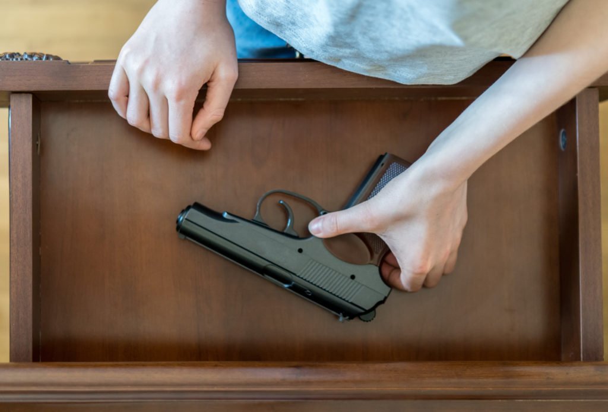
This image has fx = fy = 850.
[INFO] the gun grip at column 373, row 188 observed depth: 0.62 meters
[INFO] depth to the trigger guard at column 285, row 192: 0.63 meters
[INFO] deeper of point column 592, row 53 and the pistol at column 300, row 252: The pistol at column 300, row 252
[INFO] point column 207, row 339 depth: 0.63 meters
[INFO] estimated 3D distance, the trigger guard at column 285, row 192 to the gun grip at column 373, row 188: 0.06 meters
[INFO] sensor-to-point column 152, row 207 distance: 0.63 meters
